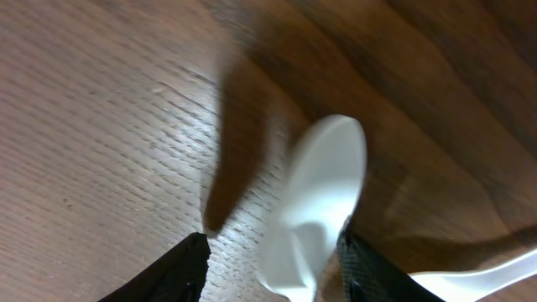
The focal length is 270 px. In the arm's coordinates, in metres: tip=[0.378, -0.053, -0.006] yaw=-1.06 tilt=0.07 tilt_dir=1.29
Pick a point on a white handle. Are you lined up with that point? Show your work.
White handle: at (465, 286)
Going straight down, the gripper lands at: (268, 241)
Gap right in the image ≈ 0.072 m
Gap up in the image ≈ -0.015 m
Image right, in the arm's axes = (cos(yaw), sin(yaw)) = (cos(-1.06), sin(-1.06)) = (0.489, -0.872)
Image up, in the arm's axes = (-sin(yaw), cos(yaw)) = (0.872, 0.489)
Move = gap right · image right + gap up · image up = 0.072 · (0.489, -0.872) + (-0.015) · (0.872, 0.489) = (0.022, -0.070) m
Target = tip + move = (0.378, -0.053) + (0.022, -0.070) = (0.400, -0.123) m
Distance to move = √(0.022² + (-0.070)²) = 0.073 m
Lined up (within 0.02 m)? 0.073 ≥ 0.02, so no
